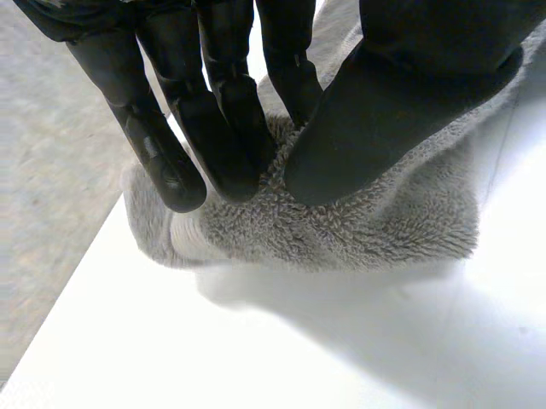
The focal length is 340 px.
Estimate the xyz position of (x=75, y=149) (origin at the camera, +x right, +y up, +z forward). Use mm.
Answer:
(-311, 91, 521)

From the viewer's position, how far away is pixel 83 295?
46.8cm

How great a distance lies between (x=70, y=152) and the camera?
517mm

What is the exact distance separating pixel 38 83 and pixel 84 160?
12.4cm

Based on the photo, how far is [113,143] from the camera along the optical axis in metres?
0.56

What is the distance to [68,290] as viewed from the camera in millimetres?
509

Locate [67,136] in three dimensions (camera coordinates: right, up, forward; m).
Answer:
(-0.318, 0.109, 0.513)

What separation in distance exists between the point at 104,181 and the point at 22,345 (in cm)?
27.9

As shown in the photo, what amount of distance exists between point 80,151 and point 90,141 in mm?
22

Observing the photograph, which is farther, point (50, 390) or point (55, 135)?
point (55, 135)

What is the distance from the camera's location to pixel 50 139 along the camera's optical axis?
499mm

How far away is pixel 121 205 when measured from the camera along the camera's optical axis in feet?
1.79

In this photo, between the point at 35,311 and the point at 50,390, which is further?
the point at 35,311

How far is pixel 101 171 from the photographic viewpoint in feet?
1.80

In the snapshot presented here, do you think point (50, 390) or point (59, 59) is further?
point (59, 59)

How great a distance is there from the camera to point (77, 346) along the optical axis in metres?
0.42

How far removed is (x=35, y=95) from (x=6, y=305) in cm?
31.2

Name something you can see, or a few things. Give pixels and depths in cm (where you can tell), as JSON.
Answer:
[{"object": "towel", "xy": [367, 230]}, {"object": "floor", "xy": [51, 170], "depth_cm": 50.4}]
